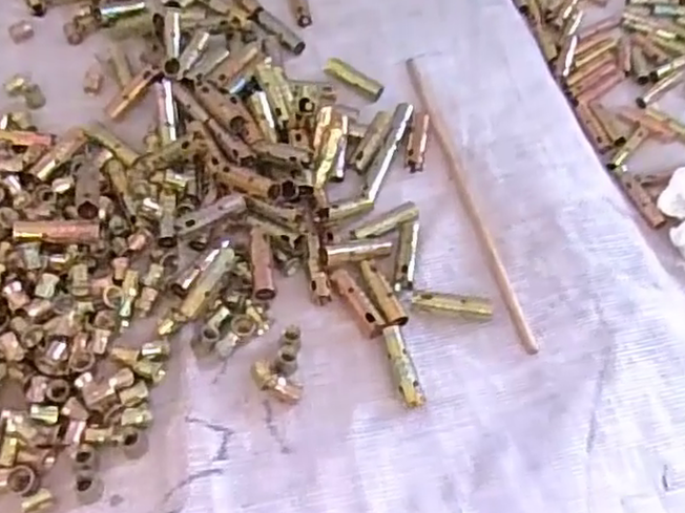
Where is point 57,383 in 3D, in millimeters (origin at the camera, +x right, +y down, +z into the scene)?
(-132, 59, 332)

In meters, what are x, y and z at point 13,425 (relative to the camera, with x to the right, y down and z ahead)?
(-0.143, 0.074, 0.313)

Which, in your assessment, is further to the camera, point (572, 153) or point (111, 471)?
point (572, 153)

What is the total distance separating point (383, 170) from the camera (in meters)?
0.423

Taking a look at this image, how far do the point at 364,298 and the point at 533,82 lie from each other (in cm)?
21.6

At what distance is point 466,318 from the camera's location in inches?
14.97

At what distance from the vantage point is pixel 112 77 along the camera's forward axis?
1.487ft

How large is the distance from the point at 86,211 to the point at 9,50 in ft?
0.572

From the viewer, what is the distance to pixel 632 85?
495mm

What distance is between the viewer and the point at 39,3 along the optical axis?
0.489 m

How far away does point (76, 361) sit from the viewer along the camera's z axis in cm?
33.8

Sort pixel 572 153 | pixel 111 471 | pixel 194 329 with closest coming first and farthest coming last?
pixel 111 471 → pixel 194 329 → pixel 572 153

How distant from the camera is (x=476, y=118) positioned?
1.510ft

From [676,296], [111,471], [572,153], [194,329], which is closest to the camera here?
[111,471]

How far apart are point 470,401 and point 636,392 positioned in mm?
79

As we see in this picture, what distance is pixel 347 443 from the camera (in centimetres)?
33.9

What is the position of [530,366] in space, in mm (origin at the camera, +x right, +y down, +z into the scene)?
(94, 55, 365)

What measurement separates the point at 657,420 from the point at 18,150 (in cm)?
36.3

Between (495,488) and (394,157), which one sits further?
(394,157)

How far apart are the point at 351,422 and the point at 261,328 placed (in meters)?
0.066

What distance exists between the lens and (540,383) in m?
0.359

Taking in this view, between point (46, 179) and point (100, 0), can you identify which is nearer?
point (46, 179)

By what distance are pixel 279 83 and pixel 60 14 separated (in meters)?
0.171
